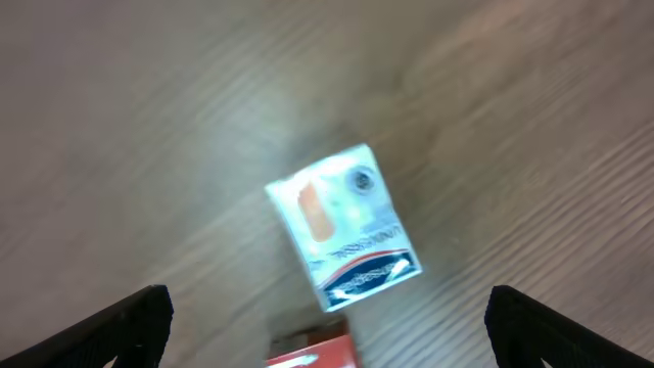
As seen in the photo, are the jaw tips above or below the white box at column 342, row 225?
Below.
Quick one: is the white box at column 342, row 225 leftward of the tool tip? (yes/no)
No.
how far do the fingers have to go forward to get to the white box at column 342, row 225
Approximately 14.0 centimetres.
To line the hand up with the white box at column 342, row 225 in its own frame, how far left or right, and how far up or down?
1.3 centimetres to the right, 6.0 centimetres down.
